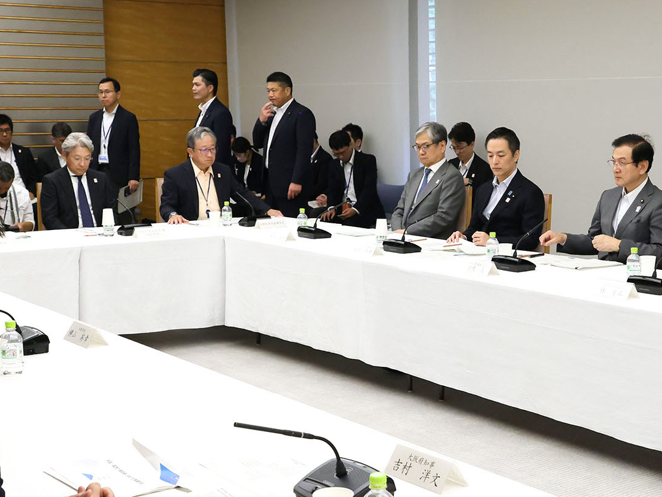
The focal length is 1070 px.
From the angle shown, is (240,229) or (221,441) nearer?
(221,441)

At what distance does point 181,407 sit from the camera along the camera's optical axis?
265 centimetres

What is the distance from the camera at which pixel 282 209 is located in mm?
8654

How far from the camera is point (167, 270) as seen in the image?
20.0 ft

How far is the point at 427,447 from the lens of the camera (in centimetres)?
430

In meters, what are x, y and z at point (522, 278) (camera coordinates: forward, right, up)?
(4.40, 0.80, -0.13)

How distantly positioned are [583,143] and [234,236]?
8.55 feet

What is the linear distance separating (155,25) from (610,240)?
22.0ft

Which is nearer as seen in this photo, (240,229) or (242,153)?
(240,229)

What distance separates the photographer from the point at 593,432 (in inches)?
176

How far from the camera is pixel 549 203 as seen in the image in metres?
5.97

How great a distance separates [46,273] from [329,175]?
330 centimetres

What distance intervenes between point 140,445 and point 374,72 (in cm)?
712

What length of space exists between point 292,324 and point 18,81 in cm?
524

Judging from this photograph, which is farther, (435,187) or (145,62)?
(145,62)

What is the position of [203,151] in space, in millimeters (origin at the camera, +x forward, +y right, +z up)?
(6958, -789, 612)

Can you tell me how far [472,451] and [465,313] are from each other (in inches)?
24.2

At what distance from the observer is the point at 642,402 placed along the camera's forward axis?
3.76 m

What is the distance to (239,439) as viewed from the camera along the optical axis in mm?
2379

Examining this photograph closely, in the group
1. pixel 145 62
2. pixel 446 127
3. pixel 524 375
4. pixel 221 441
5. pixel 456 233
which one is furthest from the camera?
pixel 145 62

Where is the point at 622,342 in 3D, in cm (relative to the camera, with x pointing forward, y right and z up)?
(381, 107, -35)

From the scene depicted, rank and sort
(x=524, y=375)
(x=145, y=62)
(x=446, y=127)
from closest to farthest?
(x=524, y=375) < (x=446, y=127) < (x=145, y=62)

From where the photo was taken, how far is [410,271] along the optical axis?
484 cm
